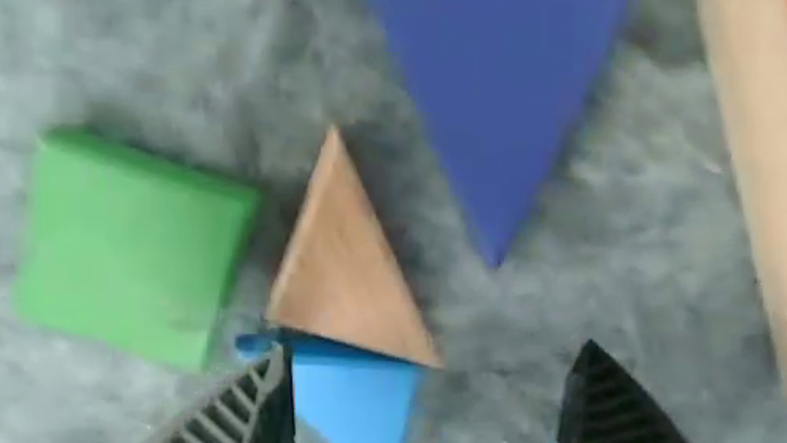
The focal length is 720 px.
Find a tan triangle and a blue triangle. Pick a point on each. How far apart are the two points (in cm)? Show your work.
Tan triangle: at (346, 260), depth ≈ 11.1 cm
Blue triangle: at (348, 397), depth ≈ 12.2 cm
Difference in the image plane ≈ 2.3 cm
Depth difference = 12.2 − 11.1 = 1.1 cm
Straight-line distance = √(difference in the image plane² + depth difference²) = √(2.3² + 1.1²) = 2.5 cm
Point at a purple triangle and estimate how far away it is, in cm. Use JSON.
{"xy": [490, 46], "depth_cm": 9.5}
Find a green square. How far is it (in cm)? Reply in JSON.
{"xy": [125, 249], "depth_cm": 10.9}
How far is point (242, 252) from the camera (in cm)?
11.5
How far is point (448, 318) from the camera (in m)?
0.125
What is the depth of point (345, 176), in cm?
10.6
